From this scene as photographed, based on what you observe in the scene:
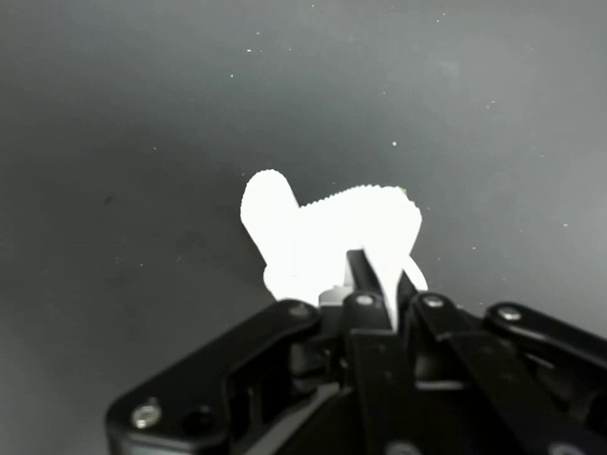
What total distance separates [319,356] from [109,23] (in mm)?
292

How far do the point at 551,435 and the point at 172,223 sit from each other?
0.999 ft

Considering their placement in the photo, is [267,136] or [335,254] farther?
[267,136]

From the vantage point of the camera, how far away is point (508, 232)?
35.5 cm

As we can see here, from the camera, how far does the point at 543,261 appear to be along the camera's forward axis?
36.0 centimetres

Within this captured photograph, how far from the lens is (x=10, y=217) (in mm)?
338

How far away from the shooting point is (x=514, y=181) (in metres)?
0.346

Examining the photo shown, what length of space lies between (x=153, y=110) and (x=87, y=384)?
22.5 centimetres

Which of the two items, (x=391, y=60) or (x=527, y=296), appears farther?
(x=527, y=296)

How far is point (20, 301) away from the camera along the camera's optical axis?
1.155 ft

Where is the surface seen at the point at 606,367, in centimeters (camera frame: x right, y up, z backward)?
(6.5, -3.0, -10.2)

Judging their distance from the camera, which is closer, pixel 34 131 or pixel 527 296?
pixel 34 131

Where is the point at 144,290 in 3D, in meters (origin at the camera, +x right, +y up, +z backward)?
(-0.123, -0.049, -0.354)

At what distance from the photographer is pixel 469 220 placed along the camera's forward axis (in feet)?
1.153

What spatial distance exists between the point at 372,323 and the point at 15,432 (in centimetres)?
39.2

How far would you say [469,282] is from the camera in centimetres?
36.2

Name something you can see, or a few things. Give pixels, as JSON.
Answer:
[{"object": "cloth", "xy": [325, 234]}]

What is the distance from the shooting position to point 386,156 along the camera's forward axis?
0.339 metres
